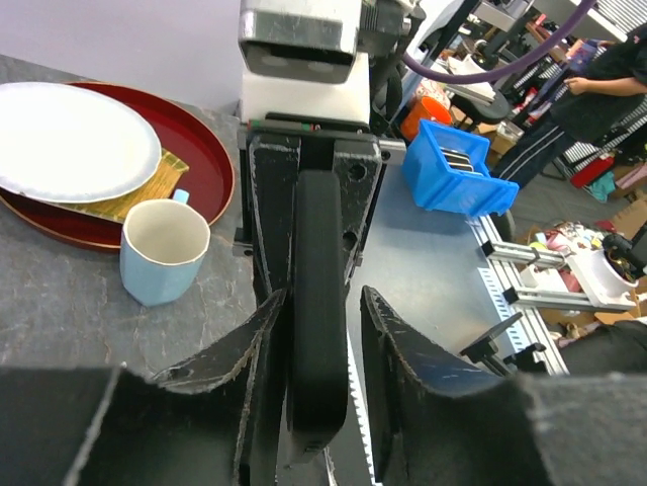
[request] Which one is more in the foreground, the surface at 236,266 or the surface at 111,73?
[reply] The surface at 236,266
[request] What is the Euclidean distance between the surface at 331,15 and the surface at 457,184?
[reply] 68.8 cm
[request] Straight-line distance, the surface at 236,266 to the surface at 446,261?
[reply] 41.7 cm
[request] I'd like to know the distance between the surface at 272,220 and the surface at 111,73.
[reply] 64.4 cm
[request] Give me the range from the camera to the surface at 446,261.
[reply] 76.4 cm
